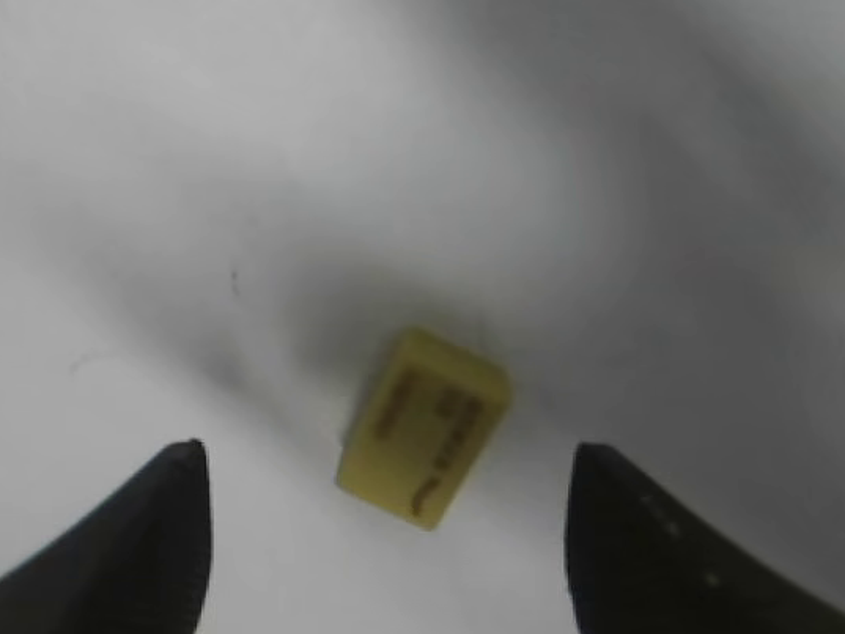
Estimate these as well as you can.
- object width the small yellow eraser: 2.6 cm.
